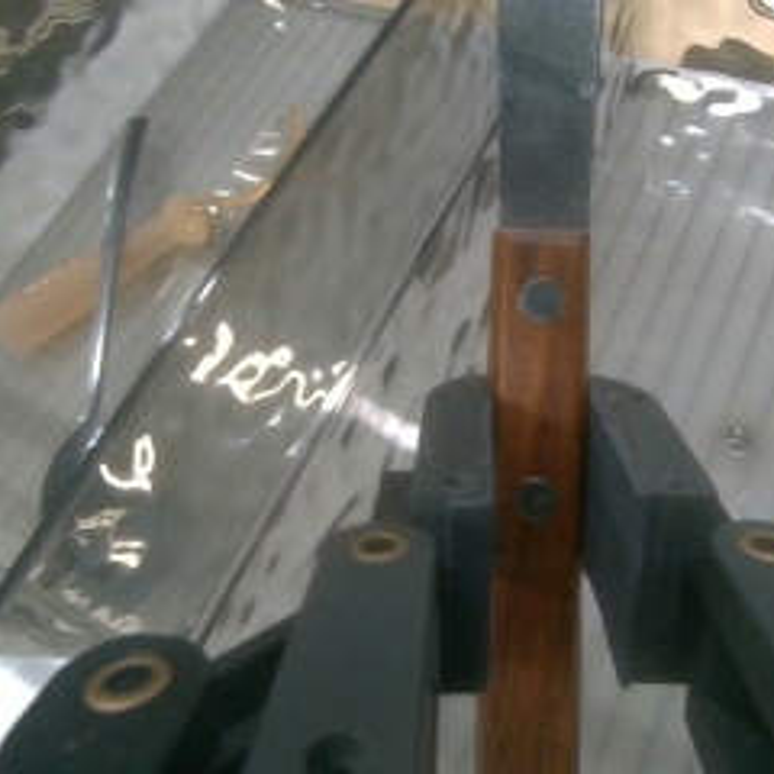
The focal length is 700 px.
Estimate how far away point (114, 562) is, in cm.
15.9
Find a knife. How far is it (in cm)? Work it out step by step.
Location: (546, 56)
Endpoints: (490, 385), (584, 388)
Size in pixels = sqrt((584 - 490)**2 + (388 - 385)**2) = 94 px
Physical size ~ 1.1 cm
Distance = focal length * physical size / size in pixels = 700 * 1.1 / 94 = 8.2 cm
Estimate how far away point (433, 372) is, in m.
0.179
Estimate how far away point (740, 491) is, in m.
0.193
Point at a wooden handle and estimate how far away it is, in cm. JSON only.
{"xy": [536, 333], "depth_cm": 8.4}
